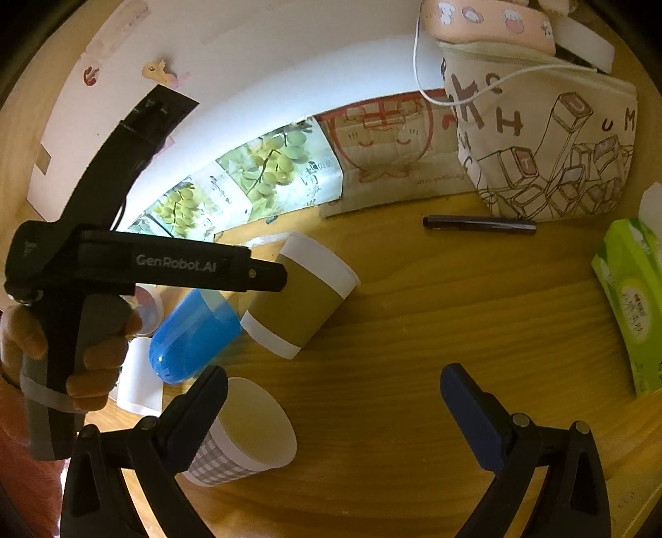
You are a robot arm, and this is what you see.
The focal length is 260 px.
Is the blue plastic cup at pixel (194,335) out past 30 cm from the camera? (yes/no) No.
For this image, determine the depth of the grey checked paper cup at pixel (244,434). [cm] 13.3 cm.
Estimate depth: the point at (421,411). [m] 0.155 m.
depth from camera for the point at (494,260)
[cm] 19.1 cm.
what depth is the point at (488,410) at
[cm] 6.9 cm.
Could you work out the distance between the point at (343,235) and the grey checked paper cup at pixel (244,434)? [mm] 214 mm.
